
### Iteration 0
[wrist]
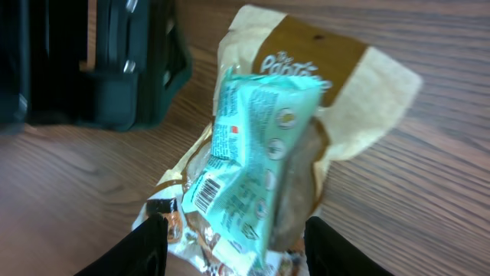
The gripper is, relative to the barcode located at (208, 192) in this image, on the right.
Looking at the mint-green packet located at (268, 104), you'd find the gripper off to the left in this shot.

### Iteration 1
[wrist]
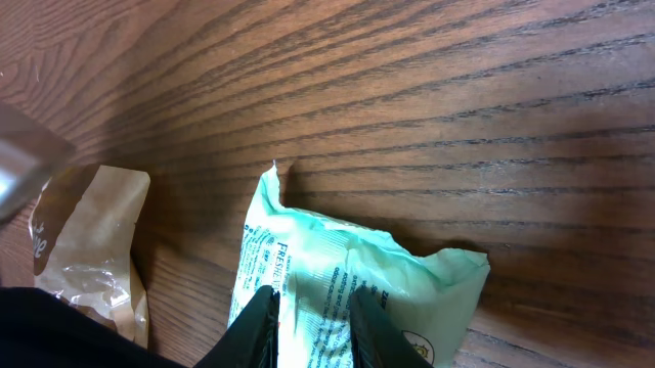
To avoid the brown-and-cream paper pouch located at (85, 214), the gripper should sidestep right.
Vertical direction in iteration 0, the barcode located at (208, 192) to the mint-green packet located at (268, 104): up.
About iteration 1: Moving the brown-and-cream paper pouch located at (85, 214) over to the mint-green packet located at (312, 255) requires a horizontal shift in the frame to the right.
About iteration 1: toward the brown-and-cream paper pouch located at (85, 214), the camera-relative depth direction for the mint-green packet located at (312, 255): farther
